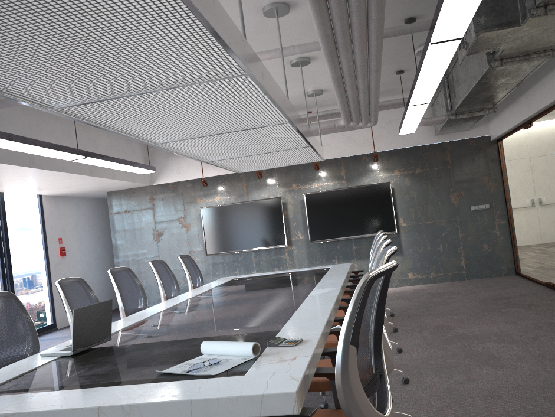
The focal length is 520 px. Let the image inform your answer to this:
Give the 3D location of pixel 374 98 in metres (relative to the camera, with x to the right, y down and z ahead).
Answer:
(1.21, -1.36, 6.48)

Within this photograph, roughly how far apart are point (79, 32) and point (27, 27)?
21cm

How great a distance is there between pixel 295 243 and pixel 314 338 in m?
7.19

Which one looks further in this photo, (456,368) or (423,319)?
(423,319)

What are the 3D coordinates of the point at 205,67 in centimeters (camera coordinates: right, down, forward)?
(-41, -80, 297)

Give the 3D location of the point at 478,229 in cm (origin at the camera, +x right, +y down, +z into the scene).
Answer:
(362, 38, 940)

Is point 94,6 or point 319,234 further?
point 319,234

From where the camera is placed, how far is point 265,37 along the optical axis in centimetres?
547

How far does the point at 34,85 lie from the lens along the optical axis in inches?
115

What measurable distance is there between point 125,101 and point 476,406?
3.10 m

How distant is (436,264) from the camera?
951 centimetres

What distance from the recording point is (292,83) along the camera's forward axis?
290 inches

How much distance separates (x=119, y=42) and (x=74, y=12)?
0.37m

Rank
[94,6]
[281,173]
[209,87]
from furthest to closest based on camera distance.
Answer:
[281,173]
[209,87]
[94,6]

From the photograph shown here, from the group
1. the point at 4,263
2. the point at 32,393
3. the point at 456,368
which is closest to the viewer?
the point at 32,393

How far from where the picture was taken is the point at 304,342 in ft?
8.96

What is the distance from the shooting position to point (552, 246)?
23.7 ft

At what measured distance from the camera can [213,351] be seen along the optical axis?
270cm

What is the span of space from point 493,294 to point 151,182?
6.60m

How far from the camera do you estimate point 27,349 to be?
12.5 ft

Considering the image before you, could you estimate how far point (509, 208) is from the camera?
9.23m

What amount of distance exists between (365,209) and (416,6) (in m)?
4.93

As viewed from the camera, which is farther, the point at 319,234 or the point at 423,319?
the point at 319,234
